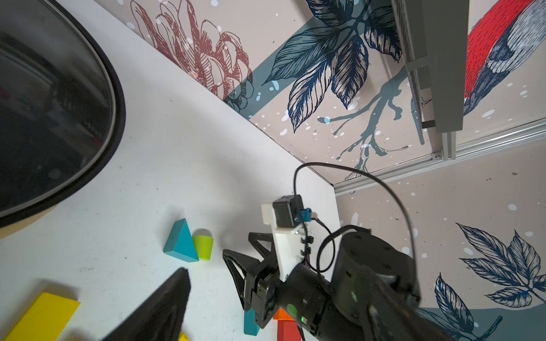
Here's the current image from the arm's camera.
Input: Do I correct left or right to get aligned with the red block seen at (287,328)? Tell me briefly.
Output: Confirmed: right.
Input: What's the approach-axis offset to the red block seen at (287,328) from the fingertips (cm)? Answer in a sentence.
Output: The red block seen at (287,328) is 13.3cm ahead.
Input: Is 40cm more than the distance from the fingertips to the lime-green block seen at (203,242)? Write 1 for yes and 0 for no.
Output: 1
